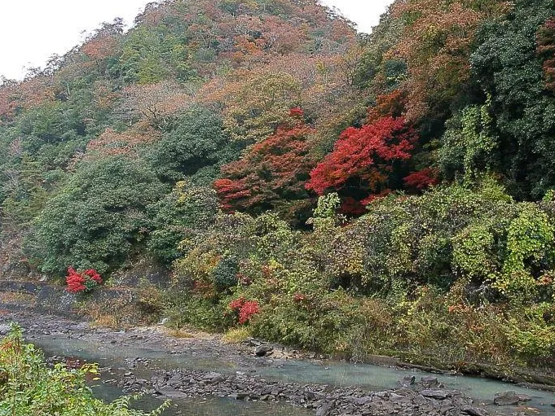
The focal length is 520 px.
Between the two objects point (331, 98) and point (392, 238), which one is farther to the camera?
point (331, 98)

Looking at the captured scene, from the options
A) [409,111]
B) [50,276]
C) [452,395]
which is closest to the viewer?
[452,395]

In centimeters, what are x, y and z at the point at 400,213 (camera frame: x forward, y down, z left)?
(1707, 17, -402)

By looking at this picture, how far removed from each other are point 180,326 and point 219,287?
239cm

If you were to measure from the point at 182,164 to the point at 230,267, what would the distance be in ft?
33.7

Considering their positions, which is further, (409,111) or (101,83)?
(101,83)

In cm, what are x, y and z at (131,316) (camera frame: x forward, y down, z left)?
(2437, 503, 681)

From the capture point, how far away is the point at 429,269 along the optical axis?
15.9 metres

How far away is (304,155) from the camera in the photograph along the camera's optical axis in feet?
80.5

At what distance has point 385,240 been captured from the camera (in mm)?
17180

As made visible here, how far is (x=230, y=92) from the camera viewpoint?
31830 millimetres

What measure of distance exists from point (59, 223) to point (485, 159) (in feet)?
72.2

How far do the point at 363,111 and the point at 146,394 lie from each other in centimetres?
1480

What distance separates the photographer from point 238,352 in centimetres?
1718

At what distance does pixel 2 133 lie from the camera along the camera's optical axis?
2050 inches

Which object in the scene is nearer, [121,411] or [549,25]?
[121,411]

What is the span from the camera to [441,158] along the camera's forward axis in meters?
18.4

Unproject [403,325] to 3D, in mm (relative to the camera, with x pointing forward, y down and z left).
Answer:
(14999, 3319, -3585)

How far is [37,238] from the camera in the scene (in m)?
30.6

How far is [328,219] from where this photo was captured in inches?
790

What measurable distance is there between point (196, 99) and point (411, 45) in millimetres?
18885

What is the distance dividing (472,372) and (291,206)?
12.2m

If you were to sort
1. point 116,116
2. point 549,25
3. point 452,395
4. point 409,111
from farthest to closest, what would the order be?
point 116,116 → point 409,111 → point 549,25 → point 452,395
